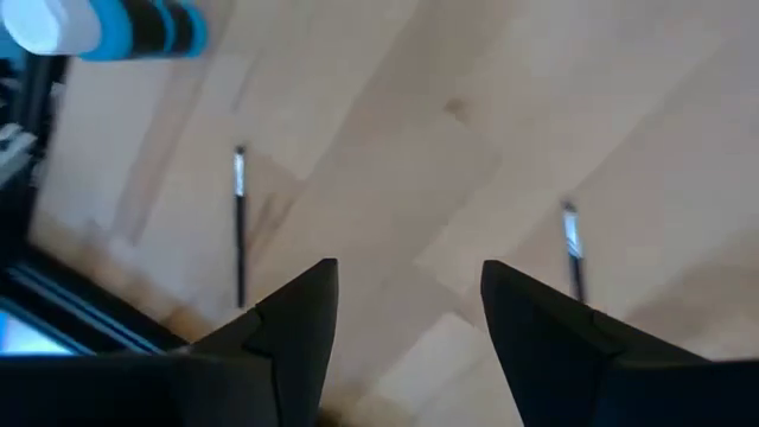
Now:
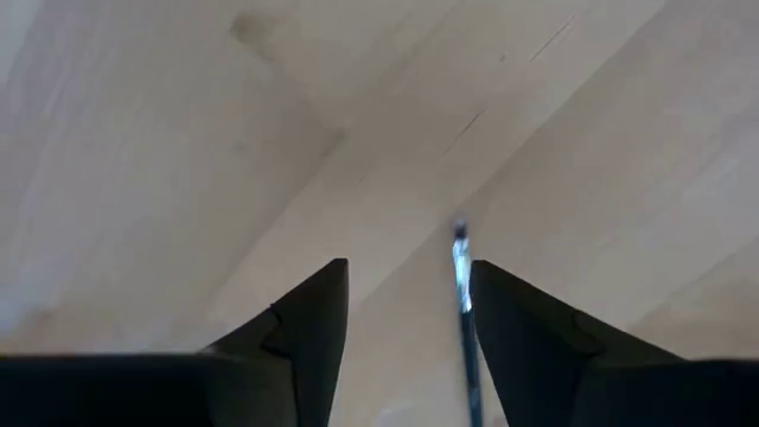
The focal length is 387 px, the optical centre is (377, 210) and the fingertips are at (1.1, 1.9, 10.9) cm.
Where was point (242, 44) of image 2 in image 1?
[455, 117]
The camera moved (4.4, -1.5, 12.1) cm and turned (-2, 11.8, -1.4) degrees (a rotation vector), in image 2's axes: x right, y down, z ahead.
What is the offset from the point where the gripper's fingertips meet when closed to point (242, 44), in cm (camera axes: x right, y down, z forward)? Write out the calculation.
Same point in image 1: (455, 117)
Lens distortion: small
Corrected for the turn = (455, 117) rotated by (2, -11.8, 1.4) degrees = (377, 106)
Parallax in x = 377 − 242 = 135 px
Pixels from centre = 377 − 377 = 0 px
Depth = (focal length × move right − pixels from centre × move ahead) ÷ parallax = (387 × 4.4 − 0 × 12.1) ÷ 135 = (1702.8 − 0) ÷ 135 = 1702.8 ÷ 135 = 12.6 cm
Right of the camera = (x − centre x) × depth ÷ focal length = (242 − 377) × 12.6 ÷ 387 = -4.4 cm
Down from the camera = (y − centre y) × depth ÷ focal length = (44 − 210) × 12.6 ÷ 387 = -5.4 cm
Offset = (right, down, depth) − fingertips = (-4.4, -5.4, 12.6) − (1.1, 1.9, 10.9) = (-5.5, -7.3, 1.7) cm
Between the fingers? no
